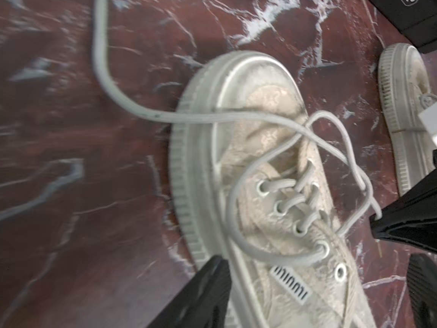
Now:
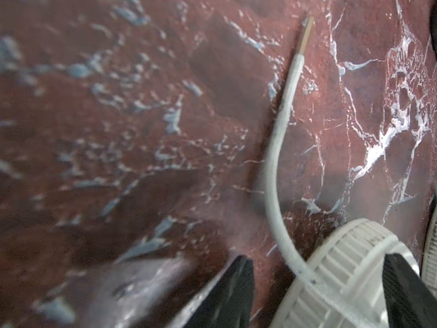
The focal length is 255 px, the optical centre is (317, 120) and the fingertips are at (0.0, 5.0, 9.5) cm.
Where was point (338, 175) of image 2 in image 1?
[214, 41]
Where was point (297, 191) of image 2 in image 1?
[166, 50]
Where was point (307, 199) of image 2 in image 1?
[182, 56]
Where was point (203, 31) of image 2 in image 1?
out of view
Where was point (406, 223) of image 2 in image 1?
[340, 85]
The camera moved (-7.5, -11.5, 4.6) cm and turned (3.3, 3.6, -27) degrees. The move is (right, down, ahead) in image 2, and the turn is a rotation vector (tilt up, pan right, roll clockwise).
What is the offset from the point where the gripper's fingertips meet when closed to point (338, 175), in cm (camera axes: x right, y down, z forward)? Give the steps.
Match in image 1: (214, 41)
Lens distortion: small
Corrected for the turn = (214, 41) rotated by (-3.3, -3.6, 27) degrees = (242, 13)
Parallax in y = 13 - 175 = -162 px
Pixels from centre = 13 - 120 = -107 px
Depth = (focal length * move down - pixels from centre * move ahead) / parallax = (255 * (-11.5) - (-107) * 4.6) / (-162) = (-2932.5 - (-492.2)) / (-162) = -2440.3 / (-162) = 15.1 cm
Right of the camera ≈ 1.3 cm
Down from the camera ≈ 3.1 cm
From the fingertips = (right, down, depth) - fingertips = (1.3, 3.1, 15.1) - (0.0, 5.0, 9.5) = (1.3, -1.9, 5.6) cm
Would closing now pinch that exact spot? no
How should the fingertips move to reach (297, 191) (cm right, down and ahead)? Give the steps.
Match in image 1: (166, 50)
Lens distortion: small
Corrected for the turn = (166, 50) rotated by (-3.3, -3.6, 27) degrees = (194, -2)
Parallax in y = -2 - 191 = -193 px
Pixels from centre = -2 - 120 = -122 px
Depth = (focal length * move down - pixels from centre * move ahead) / parallax = (255 * (-11.5) - (-122) * 4.6) / (-193) = (-2932.5 - (-561.2)) / (-193) = -2371.3 / (-193) = 12.3 cm
Right of the camera ≈ -1.0 cm
Down from the camera ≈ 3.2 cm
From the fingertips = (right, down, depth) - fingertips = (-1.0, 3.2, 12.3) - (0.0, 5.0, 9.5) = (-1.0, -1.8, 2.8) cm
Would closing now pinch that exact spot? no
